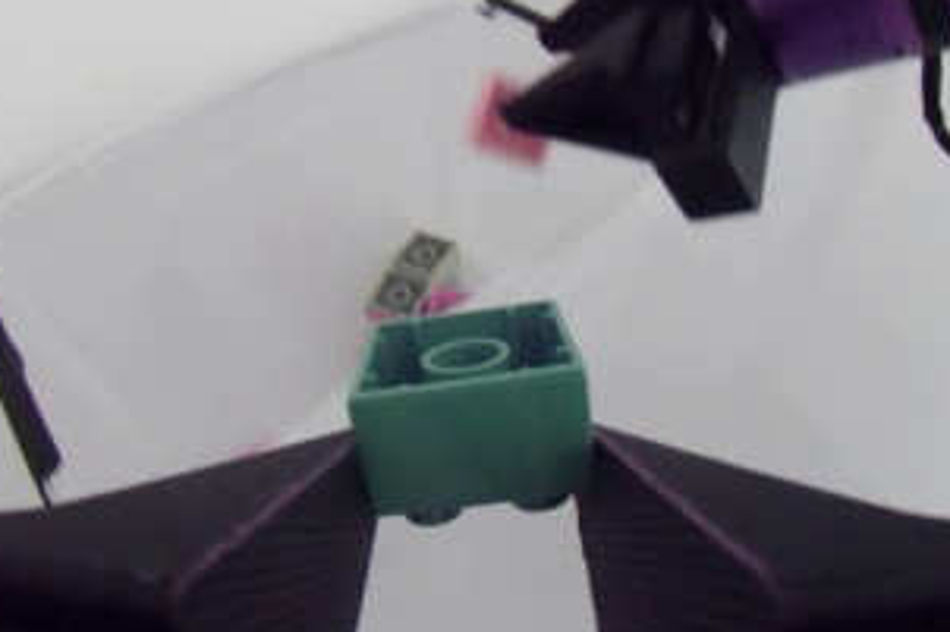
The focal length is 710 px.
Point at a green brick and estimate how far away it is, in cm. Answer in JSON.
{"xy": [470, 407], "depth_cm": 9.3}
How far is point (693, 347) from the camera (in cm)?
41.6
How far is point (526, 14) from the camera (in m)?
0.334
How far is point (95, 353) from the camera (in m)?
0.361
